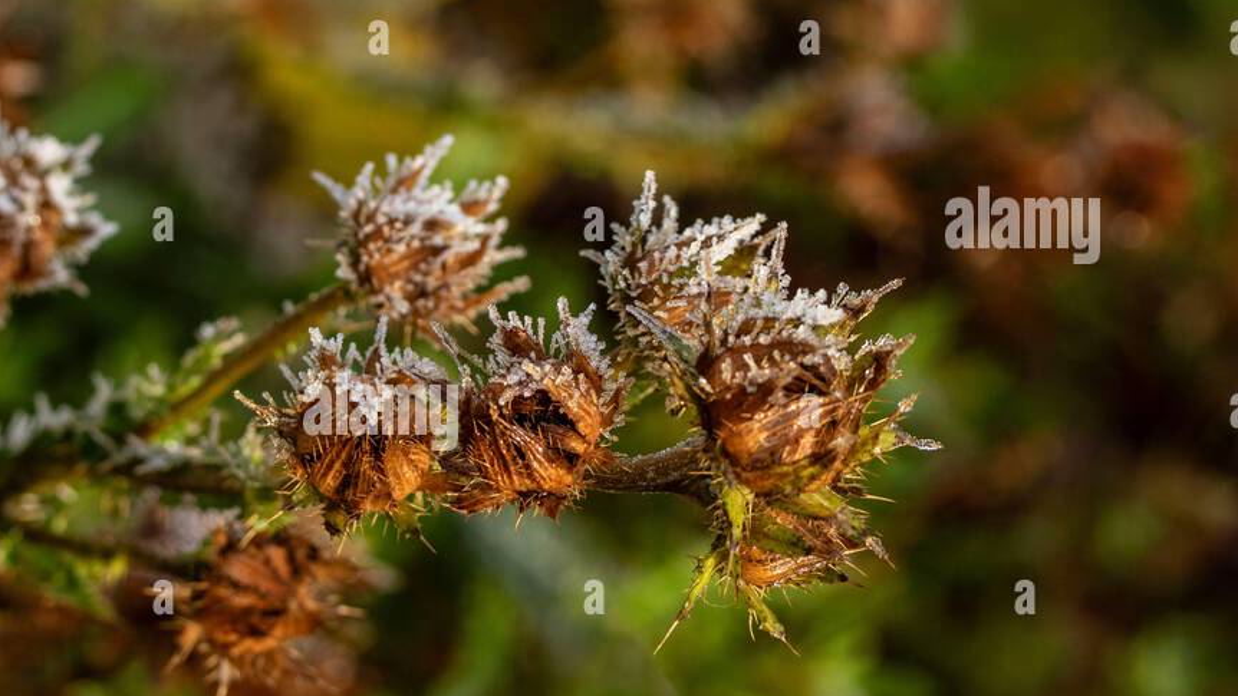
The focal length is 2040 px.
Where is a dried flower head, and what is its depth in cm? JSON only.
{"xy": [760, 391], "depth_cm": 13.1}
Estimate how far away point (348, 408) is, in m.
0.13
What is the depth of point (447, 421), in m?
0.14
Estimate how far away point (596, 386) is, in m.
0.14
